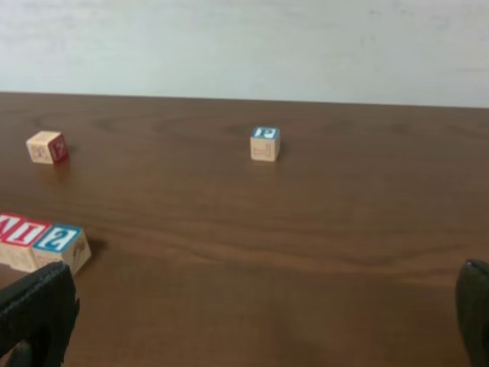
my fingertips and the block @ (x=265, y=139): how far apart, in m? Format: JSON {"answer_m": 0.37}
